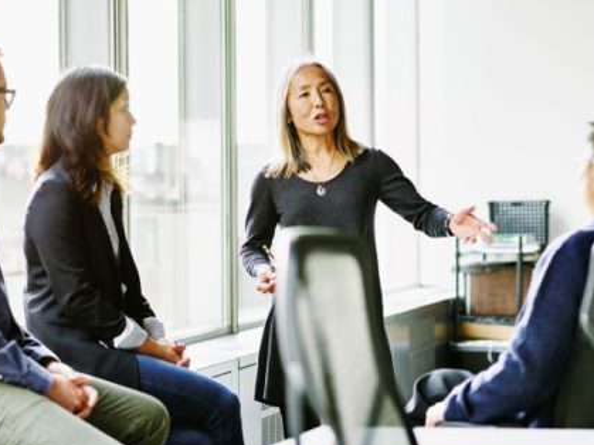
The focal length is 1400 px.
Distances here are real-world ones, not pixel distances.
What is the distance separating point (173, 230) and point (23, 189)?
1.22 metres

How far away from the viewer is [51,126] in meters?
3.96

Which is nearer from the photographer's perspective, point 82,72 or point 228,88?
point 82,72

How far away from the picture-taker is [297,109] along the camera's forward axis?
15.0 feet

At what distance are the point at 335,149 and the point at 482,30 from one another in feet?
14.8

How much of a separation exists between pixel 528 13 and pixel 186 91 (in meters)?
3.58

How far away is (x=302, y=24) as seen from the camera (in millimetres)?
7433

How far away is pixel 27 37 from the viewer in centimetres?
467

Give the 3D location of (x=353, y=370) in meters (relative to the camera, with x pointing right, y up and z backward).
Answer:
(0.09, -0.24, -2.26)

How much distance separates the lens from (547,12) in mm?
8808

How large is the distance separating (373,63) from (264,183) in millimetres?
4210

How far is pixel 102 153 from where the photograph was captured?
394 cm

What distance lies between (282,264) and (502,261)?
21.3 ft

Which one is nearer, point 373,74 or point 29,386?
point 29,386

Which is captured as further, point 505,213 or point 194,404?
point 505,213

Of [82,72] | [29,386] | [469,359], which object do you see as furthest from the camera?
[469,359]

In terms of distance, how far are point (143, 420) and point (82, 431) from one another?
0.45m

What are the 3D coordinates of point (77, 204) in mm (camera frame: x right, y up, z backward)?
(-600, 48, -3823)

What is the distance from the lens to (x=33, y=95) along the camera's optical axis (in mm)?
4719

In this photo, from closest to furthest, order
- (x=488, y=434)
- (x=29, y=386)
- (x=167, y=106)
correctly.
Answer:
(x=488, y=434)
(x=29, y=386)
(x=167, y=106)

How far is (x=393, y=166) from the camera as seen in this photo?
468 centimetres

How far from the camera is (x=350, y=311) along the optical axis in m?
2.28

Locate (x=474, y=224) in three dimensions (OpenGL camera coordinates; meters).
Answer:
(0.57, -0.01, -4.45)
